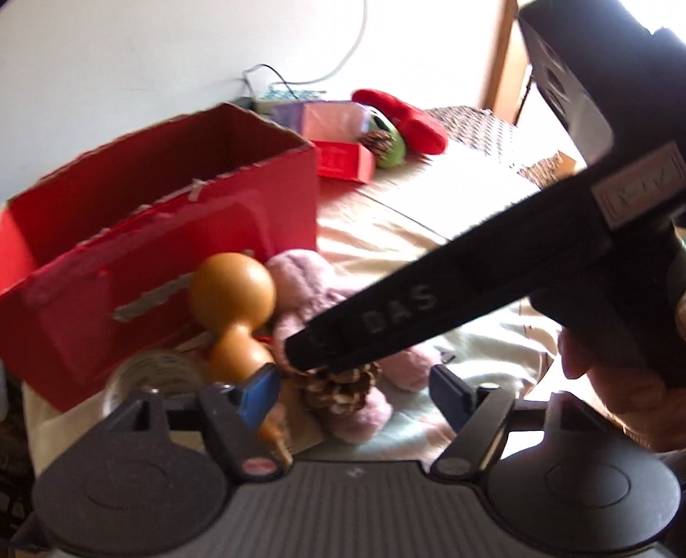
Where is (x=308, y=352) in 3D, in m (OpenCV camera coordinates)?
(-0.011, 0.024, 0.107)

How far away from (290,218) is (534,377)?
250mm

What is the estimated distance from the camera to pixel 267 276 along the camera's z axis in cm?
22.1

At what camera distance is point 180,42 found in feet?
1.627

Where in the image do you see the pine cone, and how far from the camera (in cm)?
[343, 385], 18.1 cm

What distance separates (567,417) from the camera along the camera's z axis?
0.072 metres

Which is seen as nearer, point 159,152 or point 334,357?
point 334,357

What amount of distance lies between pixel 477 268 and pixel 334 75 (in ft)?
2.951

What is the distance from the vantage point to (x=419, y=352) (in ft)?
0.742

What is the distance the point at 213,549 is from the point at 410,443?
0.198m

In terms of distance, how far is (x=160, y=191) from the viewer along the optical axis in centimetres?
34.1

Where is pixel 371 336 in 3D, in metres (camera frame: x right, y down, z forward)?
(0.008, 0.016, 0.091)

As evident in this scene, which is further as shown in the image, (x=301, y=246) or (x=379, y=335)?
(x=301, y=246)

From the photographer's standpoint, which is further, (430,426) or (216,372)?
(430,426)

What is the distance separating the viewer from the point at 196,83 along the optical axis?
58.4 centimetres

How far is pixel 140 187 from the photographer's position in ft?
1.046

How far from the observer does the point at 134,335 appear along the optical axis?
0.216m

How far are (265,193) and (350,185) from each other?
0.248m
